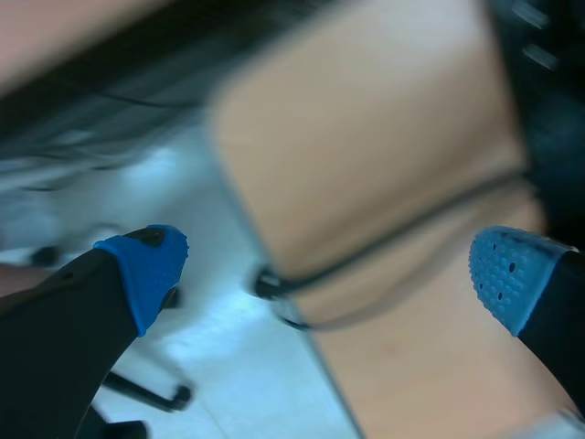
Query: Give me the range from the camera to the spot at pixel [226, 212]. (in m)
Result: 0.943 m
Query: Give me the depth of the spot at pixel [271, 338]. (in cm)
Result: 102.8 cm
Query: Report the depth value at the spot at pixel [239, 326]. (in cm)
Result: 102.2 cm
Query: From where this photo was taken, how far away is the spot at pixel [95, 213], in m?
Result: 0.943 m
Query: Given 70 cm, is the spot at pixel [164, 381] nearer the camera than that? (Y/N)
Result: N
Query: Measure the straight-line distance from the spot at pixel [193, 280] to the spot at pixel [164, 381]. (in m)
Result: 0.354 m
